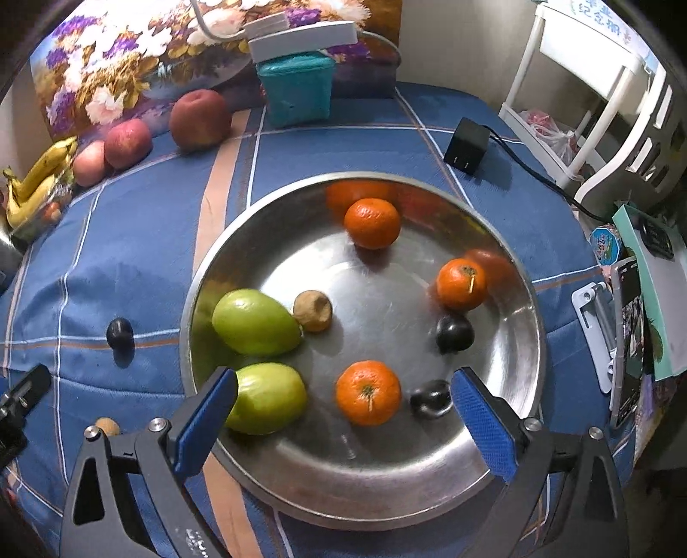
[request] How far does the camera sit from the spot at (173, 297)? Tell me briefly.
[reply] About 17 centimeters.
[request] How far does the camera sit from the spot at (262, 176)? Tell me briefly.
[reply] About 22 centimeters.
[request] How far does the camera sit from the spot at (513, 304)? Tell me briefly.
[reply] About 16 centimeters.
[request] How far does the camera sit from the spot at (203, 501)? Tell me briefly.
[reply] About 12 centimeters.
